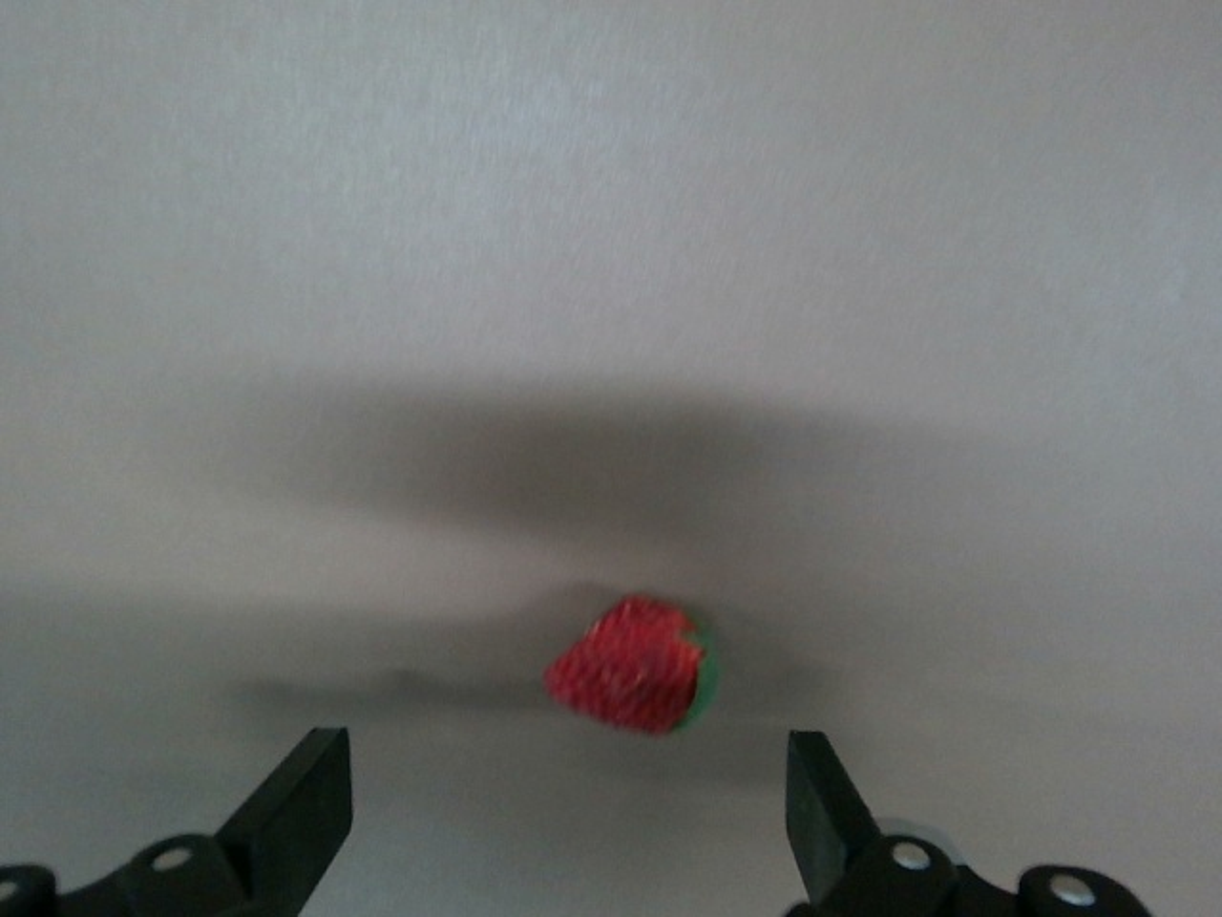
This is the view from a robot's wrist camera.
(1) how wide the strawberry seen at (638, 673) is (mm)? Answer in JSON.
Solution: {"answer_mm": 32}
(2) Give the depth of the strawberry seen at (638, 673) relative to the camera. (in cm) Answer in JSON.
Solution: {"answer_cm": 17.0}
